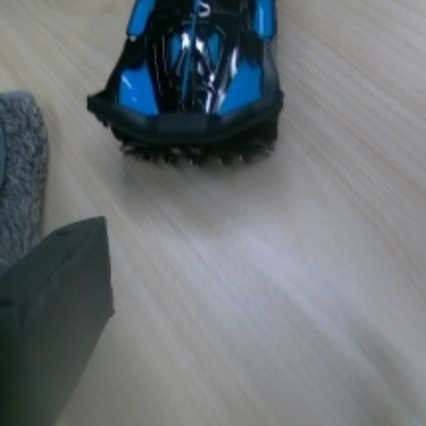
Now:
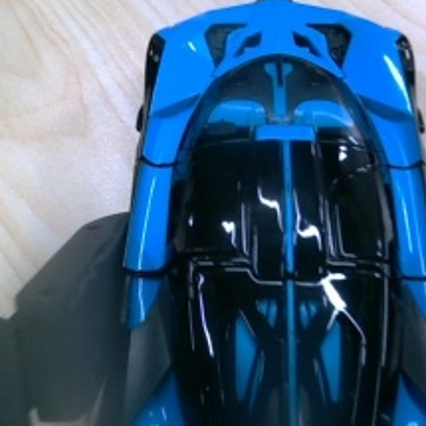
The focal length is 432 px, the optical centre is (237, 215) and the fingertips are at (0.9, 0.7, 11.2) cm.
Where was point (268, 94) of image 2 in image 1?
out of view
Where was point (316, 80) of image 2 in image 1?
out of view
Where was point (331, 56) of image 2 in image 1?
out of view
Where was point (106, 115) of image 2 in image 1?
[124, 4]
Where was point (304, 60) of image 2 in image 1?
out of view
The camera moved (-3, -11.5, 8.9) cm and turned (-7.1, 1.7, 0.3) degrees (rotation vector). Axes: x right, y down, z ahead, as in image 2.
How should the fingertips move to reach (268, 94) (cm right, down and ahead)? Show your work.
In image 1: out of view, so can't triangulate
Depth: about 8.2 cm
Right of the camera = (x - centre x) * depth / focal length = (268 - 237) * 8.2 / 432 = 0.6 cm
Down from the camera = (y - centre y) * depth / focal length = (94 - 215) * 8.2 / 432 = -2.3 cm
From the fingertips = (right, down, depth) - fingertips = (0.6, -2.3, 8.2) - (0.9, 0.7, 11.2) = (-0.3, -3.0, -3.0) cm
Between the fingers? no
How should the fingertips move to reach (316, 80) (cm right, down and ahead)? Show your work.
In image 1: out of view, so can't triangulate
Depth: about 8.2 cm
Right of the camera = (x - centre x) * depth / focal length = (316 - 237) * 8.2 / 432 = 1.5 cm
Down from the camera = (y - centre y) * depth / focal length = (80 - 215) * 8.2 / 432 = -2.6 cm
From the fingertips = (right, down, depth) - fingertips = (1.5, -2.6, 8.2) - (0.9, 0.7, 11.2) = (0.6, -3.3, -3.0) cm
Between the fingers? no
